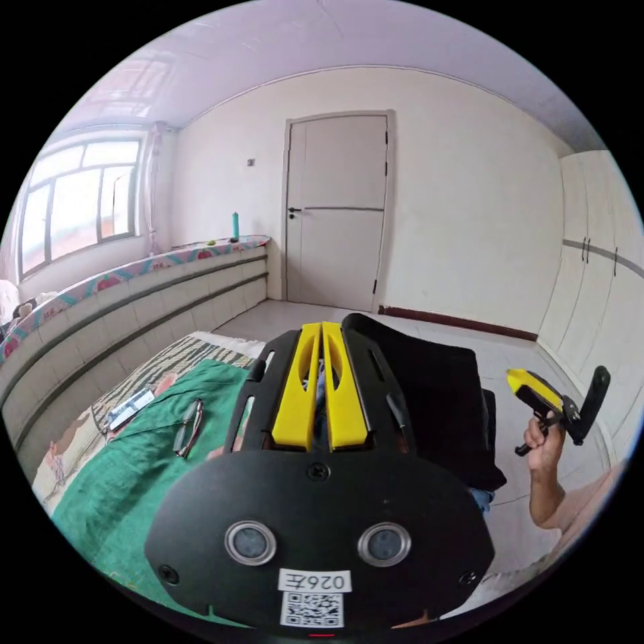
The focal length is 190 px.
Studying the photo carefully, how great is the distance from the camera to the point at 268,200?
6.365 feet

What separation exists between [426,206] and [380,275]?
895 millimetres

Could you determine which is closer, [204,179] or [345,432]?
[345,432]

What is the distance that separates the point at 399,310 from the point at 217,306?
196.7cm

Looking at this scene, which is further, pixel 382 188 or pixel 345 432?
pixel 382 188

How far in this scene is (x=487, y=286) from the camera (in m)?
1.63

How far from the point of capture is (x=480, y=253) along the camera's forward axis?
151.5cm

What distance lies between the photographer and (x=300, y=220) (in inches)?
77.25

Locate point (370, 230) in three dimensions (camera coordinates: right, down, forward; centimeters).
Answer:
(49.0, -103.2, 181.0)

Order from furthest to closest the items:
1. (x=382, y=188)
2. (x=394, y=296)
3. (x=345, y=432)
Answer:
(x=394, y=296), (x=382, y=188), (x=345, y=432)

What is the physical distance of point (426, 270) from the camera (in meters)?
1.80

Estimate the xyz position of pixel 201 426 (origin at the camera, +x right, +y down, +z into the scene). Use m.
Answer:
(-0.305, 0.245, 0.374)

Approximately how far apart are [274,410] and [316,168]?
7.806 feet

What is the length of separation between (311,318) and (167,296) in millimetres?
1399

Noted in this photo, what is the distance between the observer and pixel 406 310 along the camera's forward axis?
206.3cm

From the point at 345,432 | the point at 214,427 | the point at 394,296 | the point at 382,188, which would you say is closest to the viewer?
the point at 345,432

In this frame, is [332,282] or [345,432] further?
[332,282]

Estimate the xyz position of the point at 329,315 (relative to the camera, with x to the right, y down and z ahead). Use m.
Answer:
(0.054, -0.142, 2.120)

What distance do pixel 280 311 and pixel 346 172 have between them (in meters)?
1.73

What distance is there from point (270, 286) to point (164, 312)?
56.97 inches

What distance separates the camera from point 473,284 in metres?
1.68

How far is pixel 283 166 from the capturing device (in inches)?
66.93

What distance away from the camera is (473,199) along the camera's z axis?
1.29 meters
